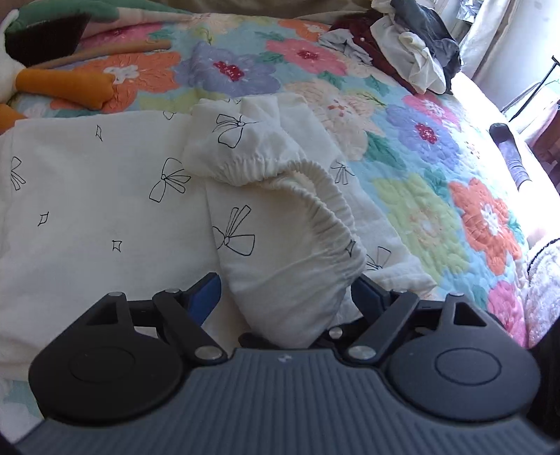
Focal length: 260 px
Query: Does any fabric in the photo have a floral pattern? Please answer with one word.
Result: Yes
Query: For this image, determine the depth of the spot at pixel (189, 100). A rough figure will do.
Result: Estimated at 27 cm.
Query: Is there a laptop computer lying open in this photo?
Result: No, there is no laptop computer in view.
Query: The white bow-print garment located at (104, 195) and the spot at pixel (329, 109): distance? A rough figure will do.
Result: It's about 30 cm.
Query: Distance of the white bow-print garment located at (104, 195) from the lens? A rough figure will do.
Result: I'd estimate 17 cm.
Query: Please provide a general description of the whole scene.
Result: A black gripper at the bottom of the view is positioned over white fabric printed with black line drawings. The fabric rests on a surface covered with a colourful floral pattern. Further items lie around the edges, including a pile of dark and white cloth near the top right and orange objects at the upper left.
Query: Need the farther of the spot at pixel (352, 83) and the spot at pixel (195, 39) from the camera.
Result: My answer is the spot at pixel (352, 83).
